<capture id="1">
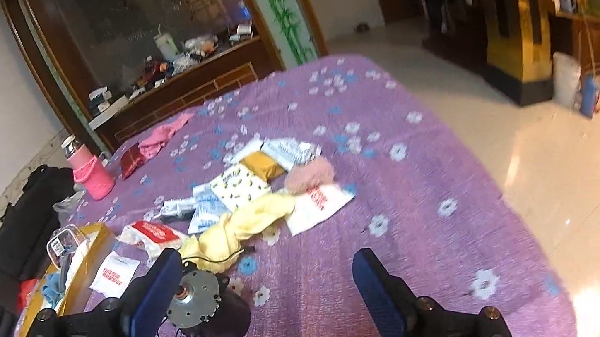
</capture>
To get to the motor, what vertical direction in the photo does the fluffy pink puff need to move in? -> down
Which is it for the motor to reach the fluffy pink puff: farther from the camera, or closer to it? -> farther
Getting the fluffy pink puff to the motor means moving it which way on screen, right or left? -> left
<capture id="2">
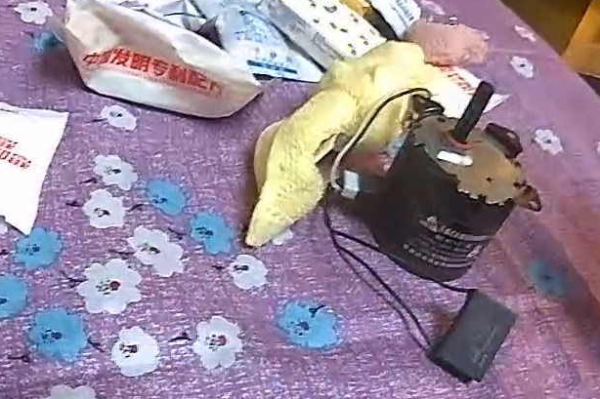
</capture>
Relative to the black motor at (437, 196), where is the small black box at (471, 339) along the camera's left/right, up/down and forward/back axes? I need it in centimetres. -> right 1.1 cm; down 5.8 cm; back 1.4 cm
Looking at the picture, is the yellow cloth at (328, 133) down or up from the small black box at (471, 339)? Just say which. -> up
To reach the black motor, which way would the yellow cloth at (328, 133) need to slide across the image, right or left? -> right
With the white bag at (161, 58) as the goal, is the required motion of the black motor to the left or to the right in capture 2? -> left
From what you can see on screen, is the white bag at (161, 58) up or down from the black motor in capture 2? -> up
